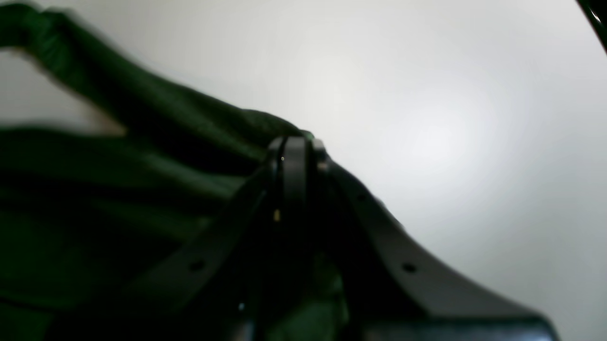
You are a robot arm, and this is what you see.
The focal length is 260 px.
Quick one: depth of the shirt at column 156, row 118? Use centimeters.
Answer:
20 centimeters
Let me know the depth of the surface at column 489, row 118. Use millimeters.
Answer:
257 millimeters
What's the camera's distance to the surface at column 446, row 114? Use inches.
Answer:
10 inches
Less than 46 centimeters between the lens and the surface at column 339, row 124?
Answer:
yes
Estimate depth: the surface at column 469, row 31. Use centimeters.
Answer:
29 centimeters
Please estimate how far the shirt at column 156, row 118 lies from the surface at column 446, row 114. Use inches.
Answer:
10 inches
